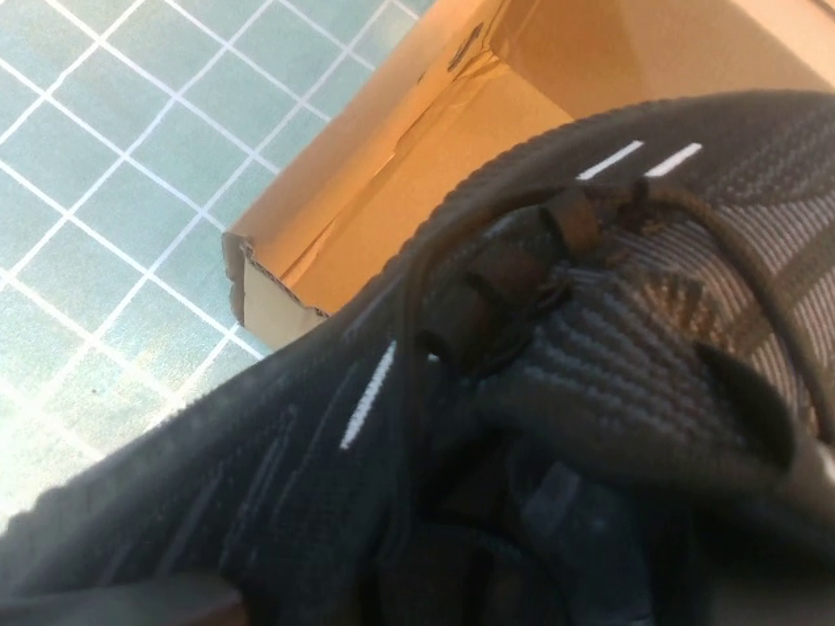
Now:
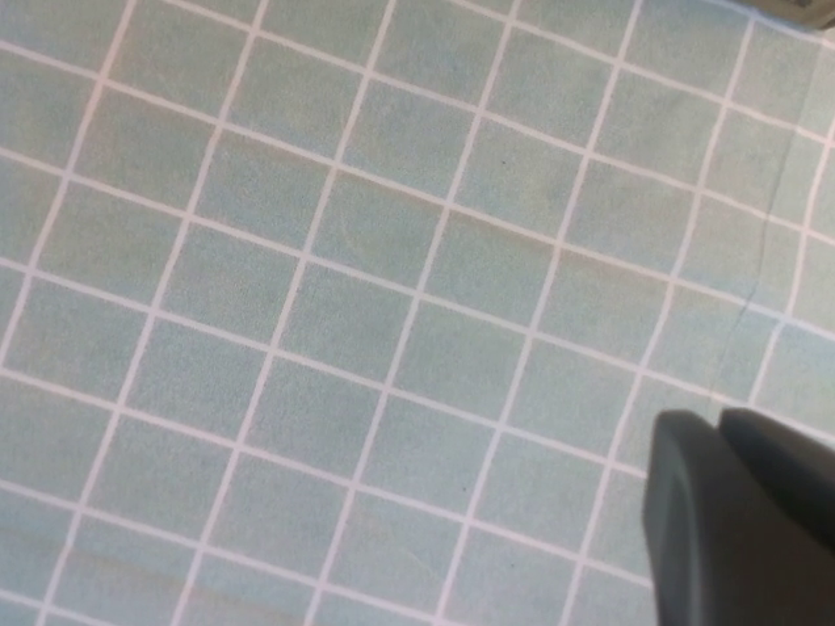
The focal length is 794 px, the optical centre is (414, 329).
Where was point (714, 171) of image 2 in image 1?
out of view
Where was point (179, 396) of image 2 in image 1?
out of view
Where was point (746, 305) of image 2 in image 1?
out of view
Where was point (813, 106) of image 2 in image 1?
out of view
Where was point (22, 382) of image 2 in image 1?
out of view
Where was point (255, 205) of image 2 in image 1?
out of view
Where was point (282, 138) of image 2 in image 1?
out of view
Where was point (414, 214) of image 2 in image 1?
out of view
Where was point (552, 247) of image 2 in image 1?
out of view
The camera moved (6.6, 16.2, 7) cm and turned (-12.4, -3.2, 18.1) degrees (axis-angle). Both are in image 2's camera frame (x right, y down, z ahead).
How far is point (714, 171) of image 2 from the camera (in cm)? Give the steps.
Same point in image 1: out of view, so can't triangulate
Estimated depth: about 34.5 cm
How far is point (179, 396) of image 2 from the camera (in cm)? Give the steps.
Same point in image 1: out of view, so can't triangulate
Estimated depth: about 32.3 cm
